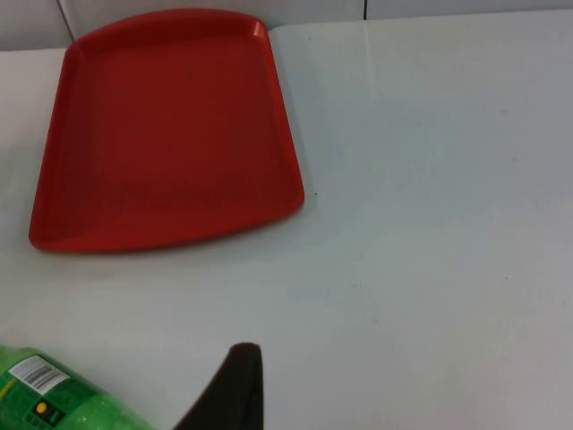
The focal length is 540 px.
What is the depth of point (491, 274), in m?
0.456
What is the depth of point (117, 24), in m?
0.698
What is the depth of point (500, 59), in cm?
64.6
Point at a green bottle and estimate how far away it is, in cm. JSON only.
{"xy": [45, 396], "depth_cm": 35.4}
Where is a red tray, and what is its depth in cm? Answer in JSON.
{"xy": [170, 150], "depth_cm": 58.0}
